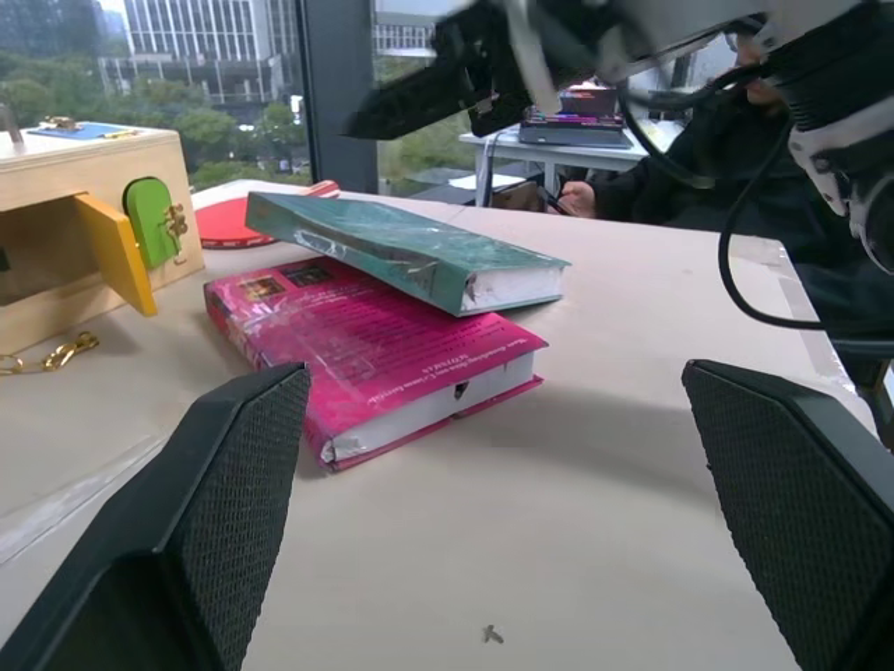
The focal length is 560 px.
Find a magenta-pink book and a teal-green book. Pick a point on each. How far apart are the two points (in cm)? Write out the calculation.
Magenta-pink book: at (379, 348), depth ≈ 34.5 cm
Teal-green book: at (405, 253), depth ≈ 38.6 cm
Offset in the image plane ≈ 6.7 cm
Depth offset = 38.6 - 34.5 = 4.1 cm
Distance = √(offset in the image plane² + depth offset²) = √(6.7² + 4.1²) = 7.9 cm
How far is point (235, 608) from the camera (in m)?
0.069
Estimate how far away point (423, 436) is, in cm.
31.1
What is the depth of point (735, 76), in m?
0.273
